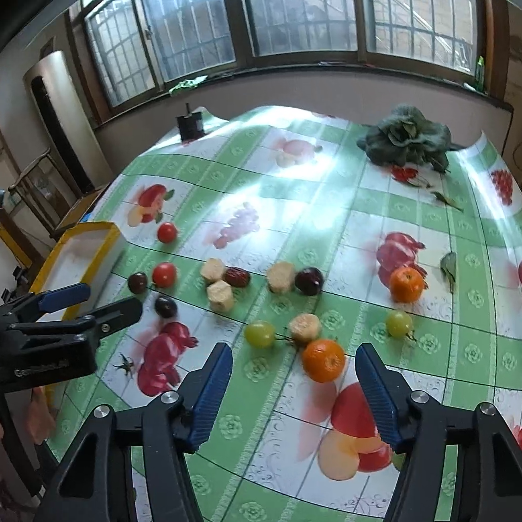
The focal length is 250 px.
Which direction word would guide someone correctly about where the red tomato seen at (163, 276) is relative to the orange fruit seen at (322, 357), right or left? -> left
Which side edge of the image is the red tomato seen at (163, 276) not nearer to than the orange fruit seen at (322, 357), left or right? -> right
